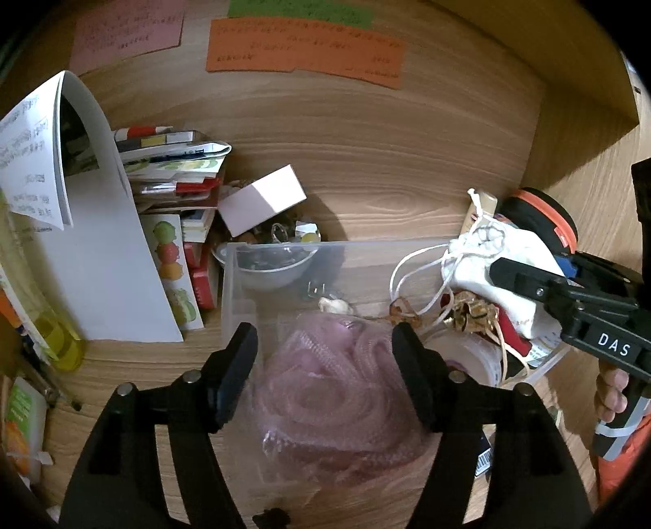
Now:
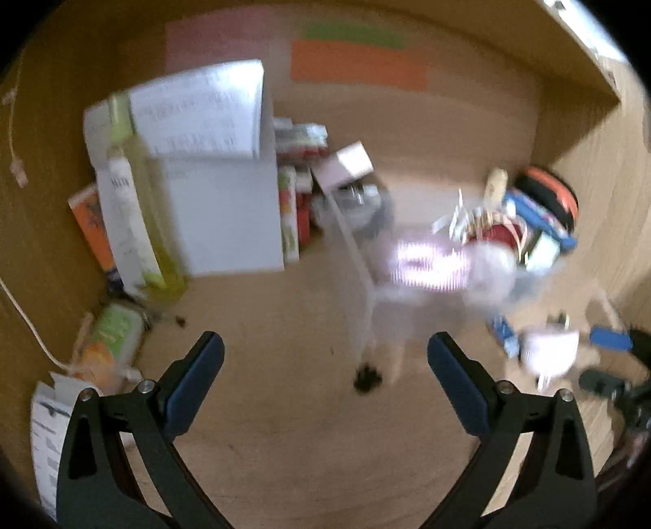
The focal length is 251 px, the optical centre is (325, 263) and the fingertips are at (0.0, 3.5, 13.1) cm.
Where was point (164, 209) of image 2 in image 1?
[43, 267]
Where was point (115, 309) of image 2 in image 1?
[18, 384]
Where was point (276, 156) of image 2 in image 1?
[136, 205]
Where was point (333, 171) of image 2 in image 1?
[246, 209]
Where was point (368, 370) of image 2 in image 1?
[271, 509]
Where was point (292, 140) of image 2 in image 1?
[177, 173]
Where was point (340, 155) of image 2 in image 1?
[259, 185]
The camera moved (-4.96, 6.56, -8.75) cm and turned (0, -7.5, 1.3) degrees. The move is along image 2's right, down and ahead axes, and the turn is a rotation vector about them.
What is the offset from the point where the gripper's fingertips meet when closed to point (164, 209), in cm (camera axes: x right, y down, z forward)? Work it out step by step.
In image 1: (43, 267)
Lens distortion: too large to triangulate
Depth: about 22.0 cm
Right of the camera: about -17.0 cm
Down from the camera: about -5.7 cm
From the fingertips = (right, down, depth) - fingertips = (-17.0, -5.7, 22.0) - (0.0, 3.5, 13.1) = (-17.0, -9.2, 8.9) cm
Would the fingertips close on that exact spot? no
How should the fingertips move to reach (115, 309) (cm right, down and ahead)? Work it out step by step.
In image 1: (18, 384)
Lens distortion: too large to triangulate
Depth: about 17.8 cm
Right of the camera: about -20.6 cm
Down from the camera: about 4.5 cm
From the fingertips = (right, down, depth) - fingertips = (-20.6, 4.5, 17.8) - (0.0, 3.5, 13.1) = (-20.6, 1.0, 4.7) cm
Would the fingertips close on that exact spot? no
